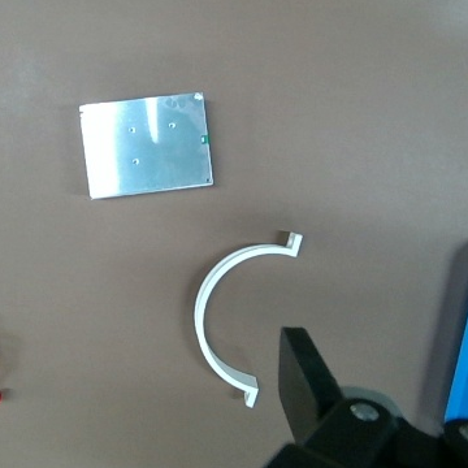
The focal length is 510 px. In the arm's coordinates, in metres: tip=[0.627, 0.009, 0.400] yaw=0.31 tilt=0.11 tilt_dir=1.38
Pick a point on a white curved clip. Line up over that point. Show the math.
White curved clip: pixel (241, 380)
Going straight down, the gripper lands at: (135, 223)
Gap right in the picture: about 0.113 m
Gap up in the picture: about -0.177 m
Picture right, in the arm's axes = (cos(yaw), sin(yaw)) = (cos(0.31), sin(0.31)) = (0.952, 0.305)
Picture up, in the arm's axes = (-sin(yaw), cos(yaw)) = (-0.305, 0.952)
Move = gap right * picture right + gap up * picture up = 0.113 * (0.952, 0.305) + (-0.177) * (-0.305, 0.952) = (0.162, -0.134) m
Goal = tip + move = (0.627, 0.009) + (0.162, -0.134) = (0.789, -0.125) m
Length of the move = sqrt(0.162^2 + (-0.134)^2) = 0.210 m
Lined up to begin with (within 0.02 m)? 0.210 >= 0.02, so no
